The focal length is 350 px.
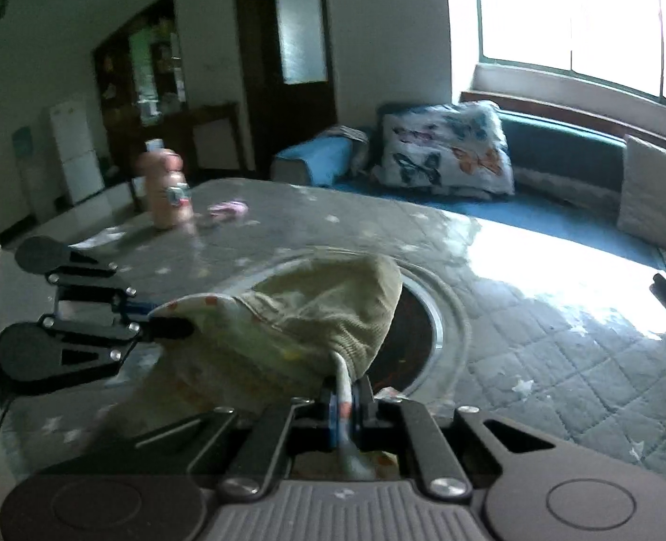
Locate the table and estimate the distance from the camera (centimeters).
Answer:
(534, 350), 29.9 centimeters

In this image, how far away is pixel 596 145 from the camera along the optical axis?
4.131 feet

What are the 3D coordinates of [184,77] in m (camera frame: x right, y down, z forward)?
(-1.371, -1.813, 2.701)

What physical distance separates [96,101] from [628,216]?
17.722 feet

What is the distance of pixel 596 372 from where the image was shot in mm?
261

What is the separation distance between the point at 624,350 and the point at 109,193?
464.4 cm

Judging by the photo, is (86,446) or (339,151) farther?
(339,151)

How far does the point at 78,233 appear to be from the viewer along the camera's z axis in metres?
2.739

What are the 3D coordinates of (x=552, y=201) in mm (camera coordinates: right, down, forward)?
(1049, -352, 1439)

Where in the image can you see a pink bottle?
(166, 191)

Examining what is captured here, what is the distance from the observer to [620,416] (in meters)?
0.213

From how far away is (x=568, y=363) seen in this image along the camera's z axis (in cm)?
27.7

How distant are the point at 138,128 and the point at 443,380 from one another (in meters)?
4.397

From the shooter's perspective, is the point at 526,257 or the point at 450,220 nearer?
the point at 526,257

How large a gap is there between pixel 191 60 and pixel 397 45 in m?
1.923

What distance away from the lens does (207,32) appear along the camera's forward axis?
2331 mm

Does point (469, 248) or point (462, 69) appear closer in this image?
point (469, 248)

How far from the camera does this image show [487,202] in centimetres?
143.3

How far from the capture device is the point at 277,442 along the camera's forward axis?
0.070 m
